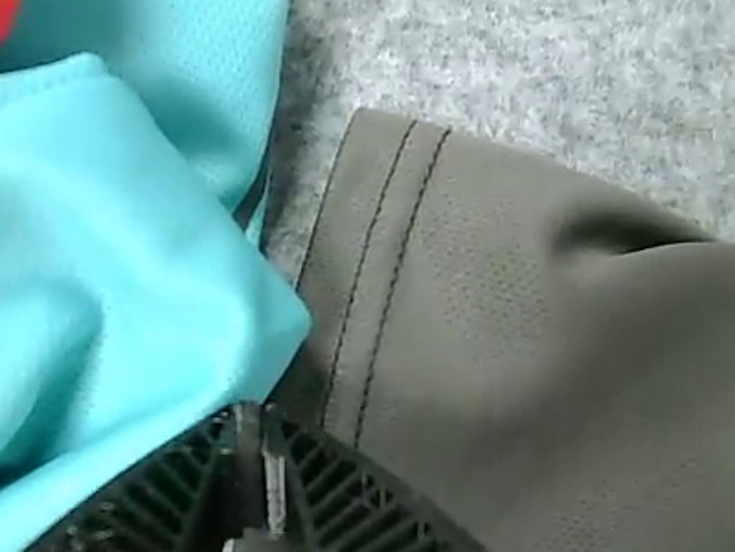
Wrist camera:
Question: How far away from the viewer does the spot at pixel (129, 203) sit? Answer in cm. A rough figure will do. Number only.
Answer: 12

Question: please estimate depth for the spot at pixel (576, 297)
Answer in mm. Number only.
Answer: 157

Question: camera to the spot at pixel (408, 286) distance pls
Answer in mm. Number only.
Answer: 158

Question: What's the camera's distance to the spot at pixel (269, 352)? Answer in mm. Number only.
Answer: 131

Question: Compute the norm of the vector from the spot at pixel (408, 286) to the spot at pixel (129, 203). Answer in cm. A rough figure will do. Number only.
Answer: 6

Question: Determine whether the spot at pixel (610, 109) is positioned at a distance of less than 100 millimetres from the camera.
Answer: No

